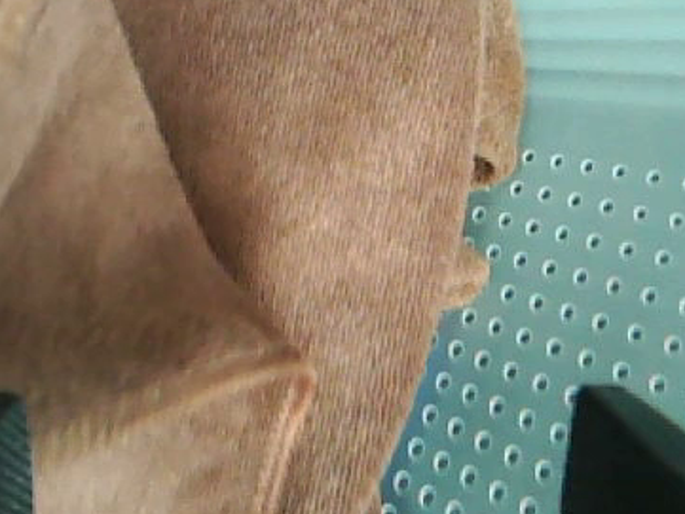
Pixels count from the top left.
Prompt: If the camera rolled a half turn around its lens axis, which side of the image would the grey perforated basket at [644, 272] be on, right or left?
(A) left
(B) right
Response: A

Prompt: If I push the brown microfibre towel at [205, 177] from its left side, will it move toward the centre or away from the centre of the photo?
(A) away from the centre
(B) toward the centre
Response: B

